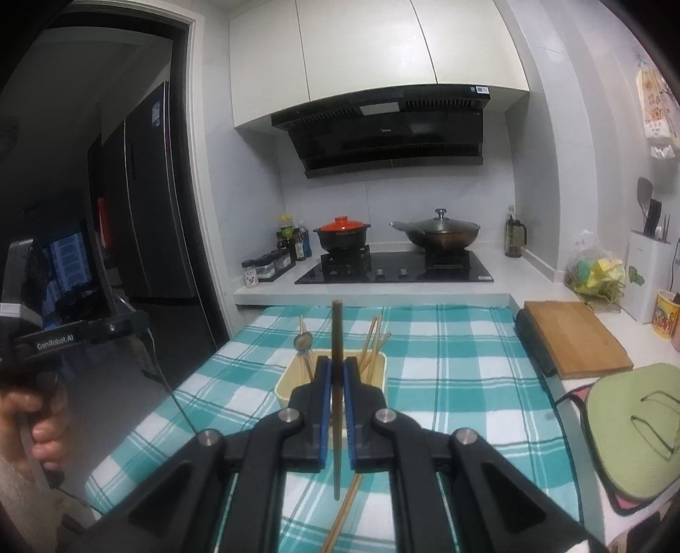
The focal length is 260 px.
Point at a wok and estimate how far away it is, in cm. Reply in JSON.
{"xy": [440, 233], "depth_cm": 86.6}
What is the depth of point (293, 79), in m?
0.797
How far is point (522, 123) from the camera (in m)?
0.714
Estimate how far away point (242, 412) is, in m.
0.486
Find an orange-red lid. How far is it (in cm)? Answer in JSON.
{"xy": [341, 223], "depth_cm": 108.6}
